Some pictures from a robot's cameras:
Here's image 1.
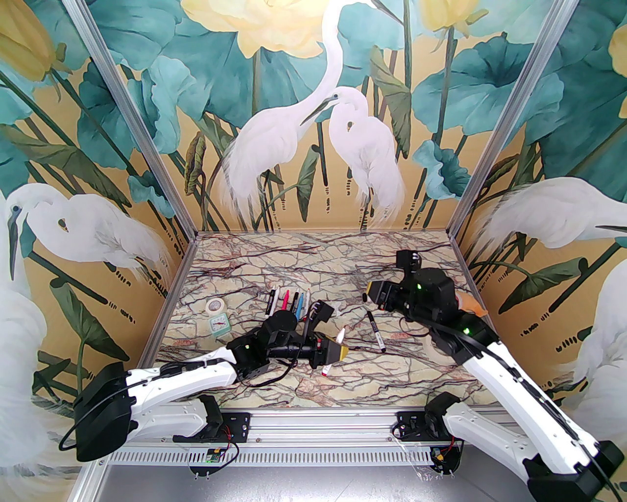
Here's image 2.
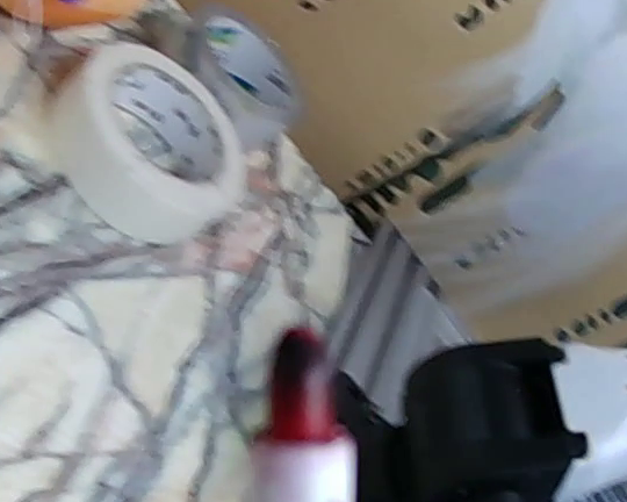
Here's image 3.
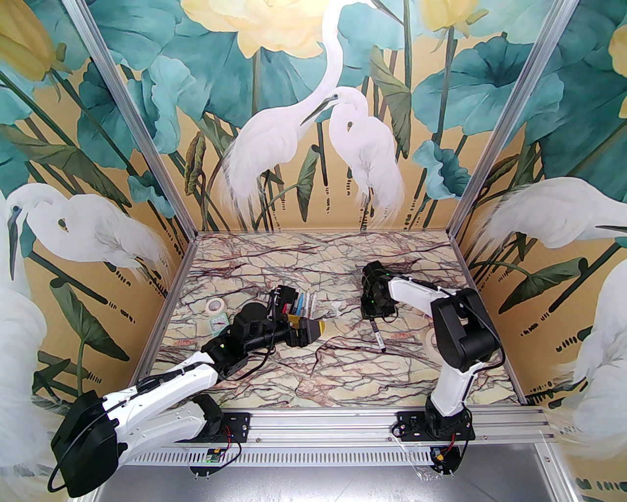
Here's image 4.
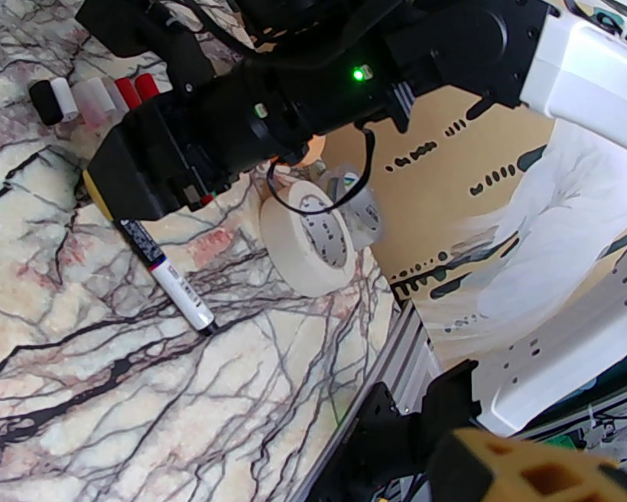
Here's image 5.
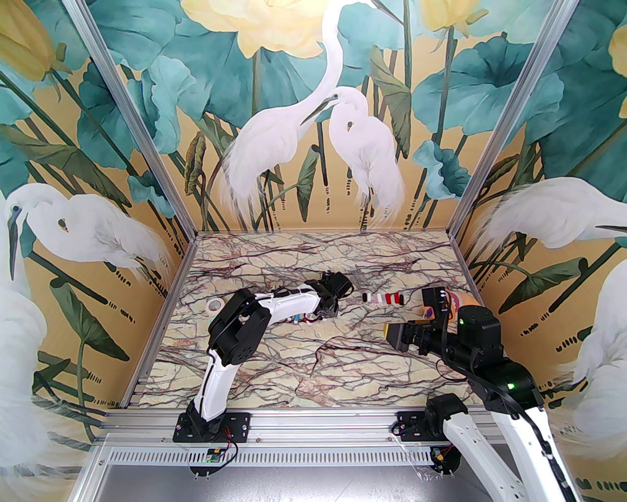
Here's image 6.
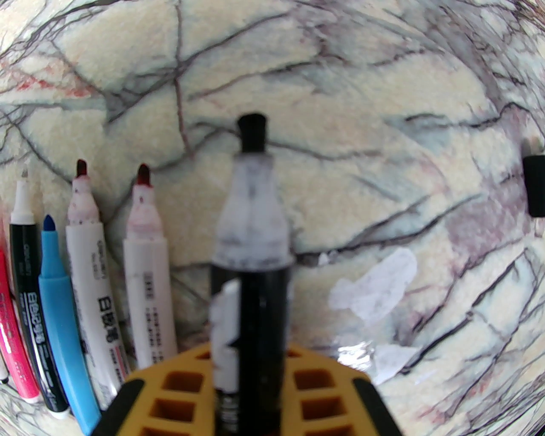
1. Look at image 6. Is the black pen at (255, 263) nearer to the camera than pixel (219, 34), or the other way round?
That would be the black pen at (255, 263).
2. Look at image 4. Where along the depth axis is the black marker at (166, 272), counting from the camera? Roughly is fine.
Approximately 13 inches.
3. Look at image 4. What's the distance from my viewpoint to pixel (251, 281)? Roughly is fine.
Roughly 17 inches.
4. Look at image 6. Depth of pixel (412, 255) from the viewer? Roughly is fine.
4 inches.
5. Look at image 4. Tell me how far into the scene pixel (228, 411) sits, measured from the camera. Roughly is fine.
About 14 inches from the camera.
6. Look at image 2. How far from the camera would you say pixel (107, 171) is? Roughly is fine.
Looks like 15 inches.
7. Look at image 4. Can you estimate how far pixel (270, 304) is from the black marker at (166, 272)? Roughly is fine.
I get 5 inches.
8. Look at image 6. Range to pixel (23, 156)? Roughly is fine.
It's roughly 4 inches from the lens.
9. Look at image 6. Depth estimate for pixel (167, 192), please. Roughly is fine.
Roughly 4 inches.
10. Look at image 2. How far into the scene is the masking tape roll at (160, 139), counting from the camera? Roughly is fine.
Estimated at 16 inches.
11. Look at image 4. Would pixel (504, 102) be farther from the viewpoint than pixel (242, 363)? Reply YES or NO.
NO
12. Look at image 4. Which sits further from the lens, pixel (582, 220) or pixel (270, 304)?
Pixel (582, 220), I'd say.
